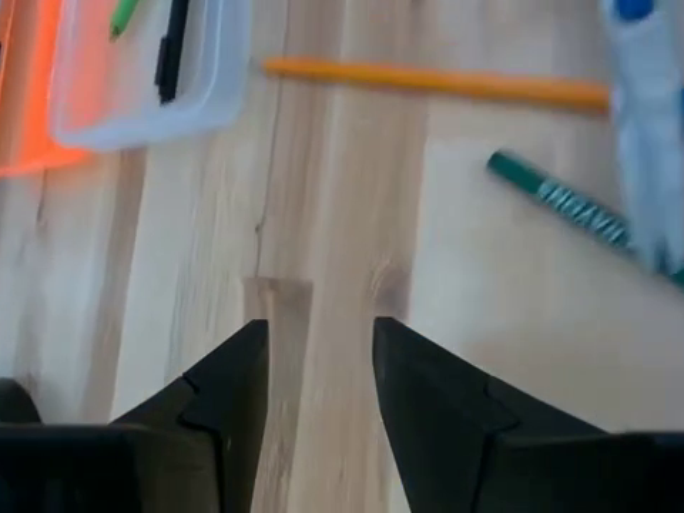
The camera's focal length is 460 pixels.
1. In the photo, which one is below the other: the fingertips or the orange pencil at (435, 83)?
The fingertips appear below the orange pencil at (435, 83) in the photo.
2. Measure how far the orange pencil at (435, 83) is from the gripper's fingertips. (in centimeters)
About 12.1 cm.
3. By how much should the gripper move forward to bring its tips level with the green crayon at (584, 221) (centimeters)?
Approx. 4.1 cm.
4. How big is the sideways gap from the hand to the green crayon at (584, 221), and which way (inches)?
3.3 in right, more or less.
